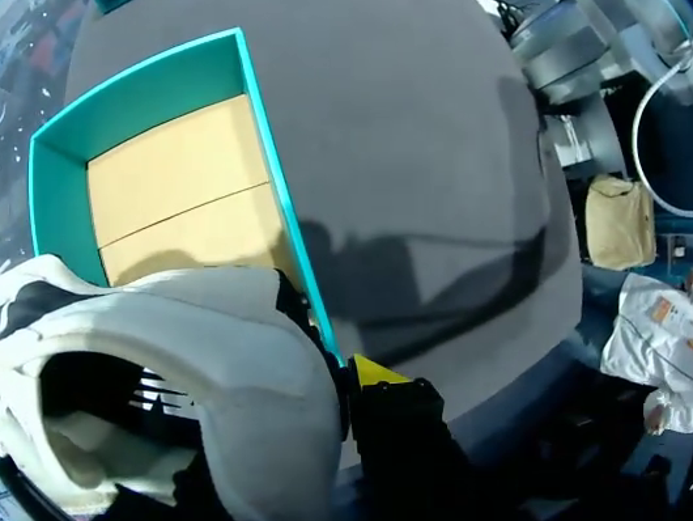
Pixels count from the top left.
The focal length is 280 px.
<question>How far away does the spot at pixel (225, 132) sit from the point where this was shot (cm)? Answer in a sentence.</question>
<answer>From the lens, the spot at pixel (225, 132) is about 32.3 cm away.</answer>
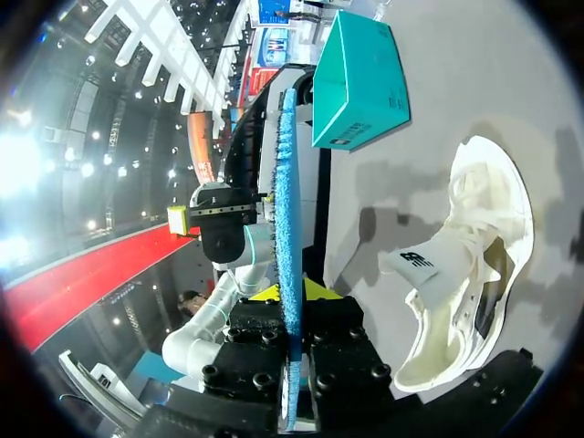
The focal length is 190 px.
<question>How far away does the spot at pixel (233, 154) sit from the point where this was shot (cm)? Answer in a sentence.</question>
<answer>From the lens, the spot at pixel (233, 154) is about 256.6 cm away.</answer>
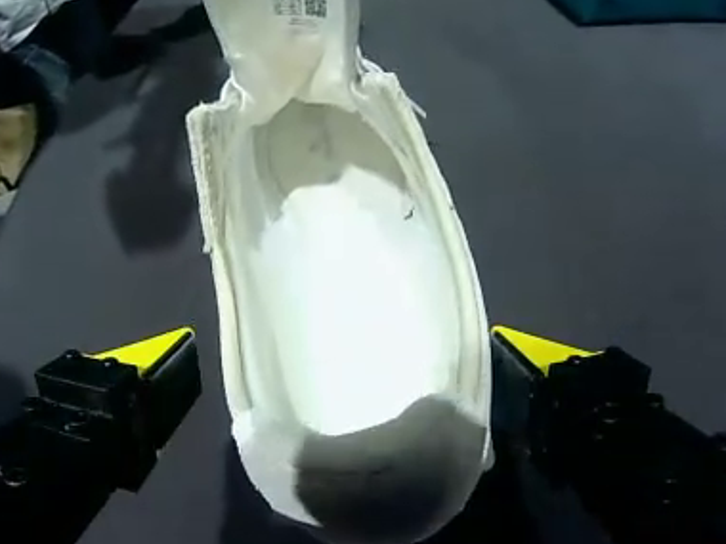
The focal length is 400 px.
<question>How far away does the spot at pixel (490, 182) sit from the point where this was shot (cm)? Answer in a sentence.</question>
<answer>From the lens, the spot at pixel (490, 182) is about 22.9 cm away.</answer>
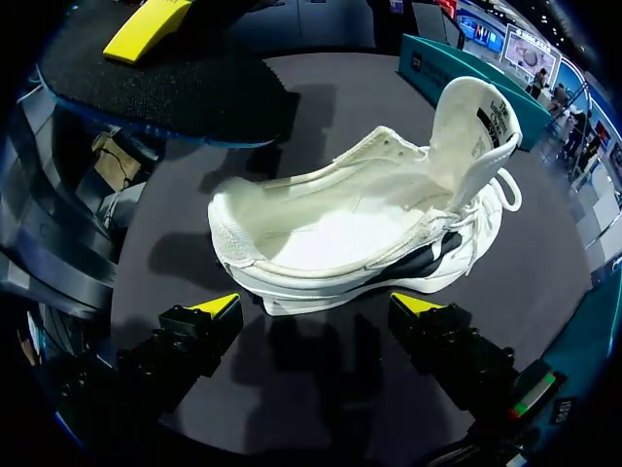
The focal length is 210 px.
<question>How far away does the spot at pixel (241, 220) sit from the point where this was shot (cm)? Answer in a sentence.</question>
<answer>From the lens, the spot at pixel (241, 220) is about 10.2 cm away.</answer>
